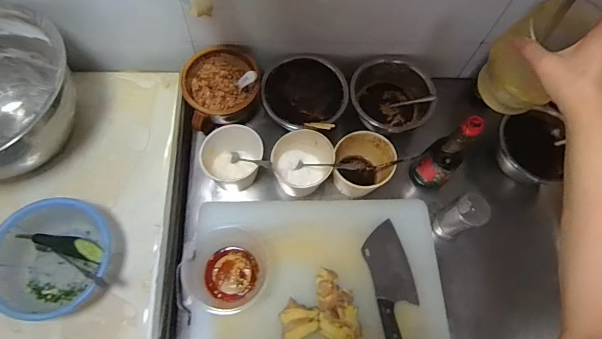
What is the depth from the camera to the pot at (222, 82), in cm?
78.7
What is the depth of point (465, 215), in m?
0.697
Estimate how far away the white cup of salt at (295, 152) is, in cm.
76.5
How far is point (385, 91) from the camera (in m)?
0.777
